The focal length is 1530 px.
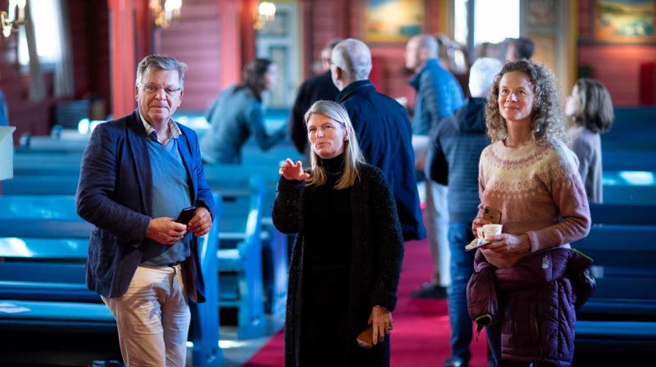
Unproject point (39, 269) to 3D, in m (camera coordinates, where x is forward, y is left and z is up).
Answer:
(7.95, 1.49, -0.45)

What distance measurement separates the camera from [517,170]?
5.52 m

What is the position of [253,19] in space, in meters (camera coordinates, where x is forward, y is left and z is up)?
(24.50, 1.18, 2.62)

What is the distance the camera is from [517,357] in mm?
5508

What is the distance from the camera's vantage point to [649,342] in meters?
6.92

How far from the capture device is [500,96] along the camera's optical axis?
563cm

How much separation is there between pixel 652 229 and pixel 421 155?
3502 mm

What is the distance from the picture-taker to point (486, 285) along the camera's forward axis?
219 inches

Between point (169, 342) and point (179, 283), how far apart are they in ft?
0.81

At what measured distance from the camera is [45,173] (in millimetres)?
11614

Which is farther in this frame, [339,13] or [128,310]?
[339,13]

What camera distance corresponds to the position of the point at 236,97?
37.1 ft

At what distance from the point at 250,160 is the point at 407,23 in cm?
2067

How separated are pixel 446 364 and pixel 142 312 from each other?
2775 mm

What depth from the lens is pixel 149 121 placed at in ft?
18.4

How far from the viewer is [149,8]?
19.1m

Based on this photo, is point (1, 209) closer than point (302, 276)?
No

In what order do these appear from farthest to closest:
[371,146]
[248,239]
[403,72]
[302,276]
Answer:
[403,72], [248,239], [371,146], [302,276]

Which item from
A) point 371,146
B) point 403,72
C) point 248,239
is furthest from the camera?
point 403,72

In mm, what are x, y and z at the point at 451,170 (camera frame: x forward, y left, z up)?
(7634, -614, 63)

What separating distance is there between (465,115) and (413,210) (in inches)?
22.9

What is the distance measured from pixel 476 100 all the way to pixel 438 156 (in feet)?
1.42

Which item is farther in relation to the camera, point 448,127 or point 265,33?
point 265,33
